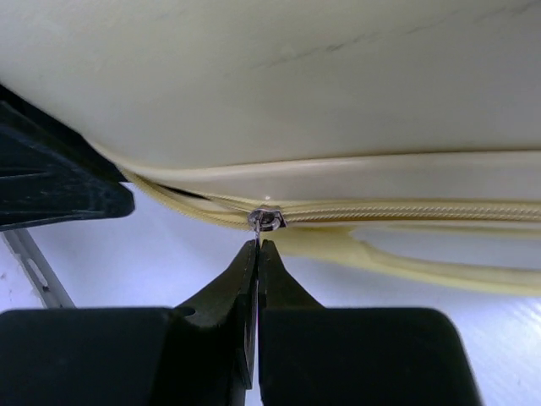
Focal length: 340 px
[request] Range to the point at [448, 296]?
[reply] 20.5 centimetres
[request] i need the depth for the point at [5, 269]
[reply] 31.9 centimetres
[request] What's the camera's distance to the point at [42, 213]?
[reply] 14.5 centimetres
[request] The point at [521, 123] vs the point at [297, 274]: is the first one farther from the camera? (Y/N)
[reply] N
[request] What's the distance between the point at [448, 296] and the point at [443, 72]?
[reply] 17.6 centimetres
